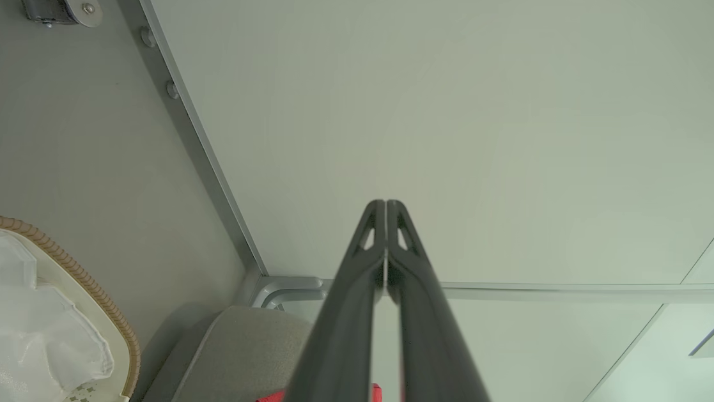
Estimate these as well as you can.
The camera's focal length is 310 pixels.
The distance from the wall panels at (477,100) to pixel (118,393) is 68.5 cm.
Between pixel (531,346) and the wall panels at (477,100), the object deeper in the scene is pixel (531,346).
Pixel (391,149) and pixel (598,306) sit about 76.2 cm from each other.
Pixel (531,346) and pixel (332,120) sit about 98.5 cm from each other.
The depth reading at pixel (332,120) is 60.9 cm.
